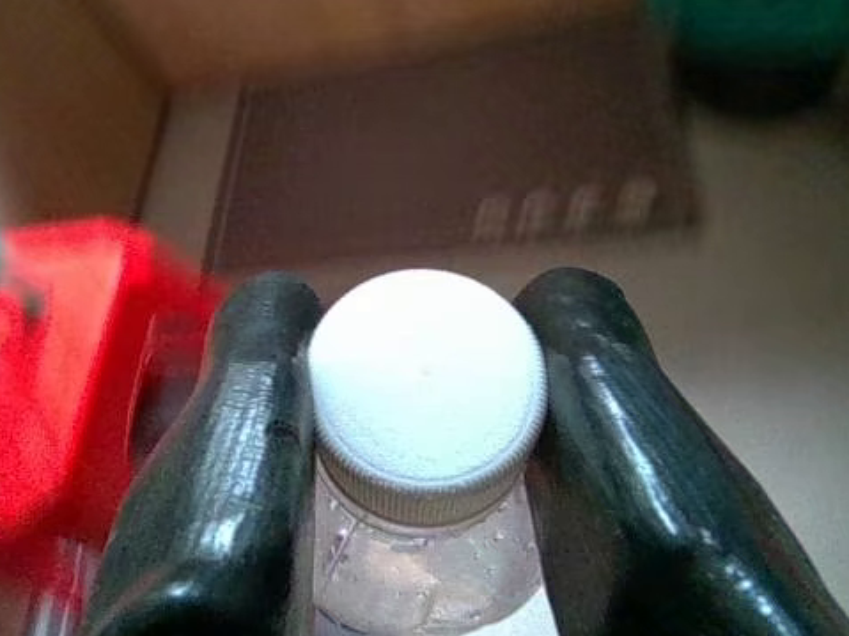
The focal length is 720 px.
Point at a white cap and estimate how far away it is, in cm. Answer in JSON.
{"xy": [424, 362], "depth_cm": 8.2}
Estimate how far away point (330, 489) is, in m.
0.084
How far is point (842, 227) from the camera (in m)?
0.902
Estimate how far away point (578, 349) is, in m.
0.078
